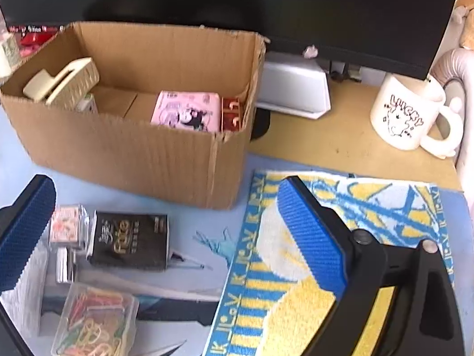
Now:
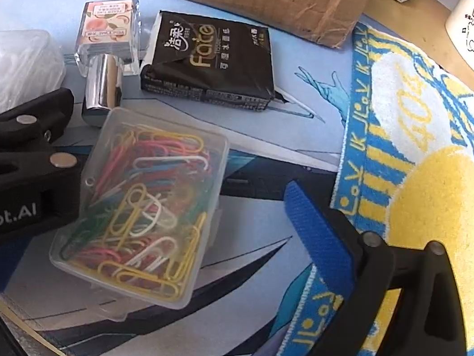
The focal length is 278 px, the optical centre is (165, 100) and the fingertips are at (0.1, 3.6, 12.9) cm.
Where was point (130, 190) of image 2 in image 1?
[86, 322]
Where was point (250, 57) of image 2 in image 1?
[151, 242]
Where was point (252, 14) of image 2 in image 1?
[160, 198]
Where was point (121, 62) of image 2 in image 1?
[75, 250]
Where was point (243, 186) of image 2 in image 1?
[153, 315]
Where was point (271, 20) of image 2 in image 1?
[173, 201]
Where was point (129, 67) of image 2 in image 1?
[80, 251]
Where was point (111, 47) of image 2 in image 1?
[68, 244]
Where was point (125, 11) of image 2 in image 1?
[74, 216]
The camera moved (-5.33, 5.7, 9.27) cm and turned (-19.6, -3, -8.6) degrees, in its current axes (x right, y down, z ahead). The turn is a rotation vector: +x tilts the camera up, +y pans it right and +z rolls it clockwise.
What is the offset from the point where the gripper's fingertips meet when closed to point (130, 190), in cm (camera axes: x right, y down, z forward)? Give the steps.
In image 1: (86, 322)
Lens distortion: too large to triangulate
Estimated depth ~ 9.7 cm
Right of the camera ~ -1.3 cm
Down from the camera ~ 3.3 cm
From the fingertips = (right, down, depth) - fingertips = (-1.3, 3.3, 9.7) - (0.1, 3.6, 12.9) = (-1.4, -0.3, -3.2) cm
Would closing now pinch that exact spot? maybe
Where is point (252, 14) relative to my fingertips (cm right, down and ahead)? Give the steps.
In image 1: (160, 198)
Lens distortion: too large to triangulate
Estimated depth ~ 16.4 cm
Right of the camera ~ 5.5 cm
Down from the camera ~ -5.4 cm
From the fingertips = (right, down, depth) - fingertips = (5.5, -5.4, 16.4) - (0.1, 3.6, 12.9) = (5.4, -9.0, 3.5) cm
Would closing now pinch that exact spot? no
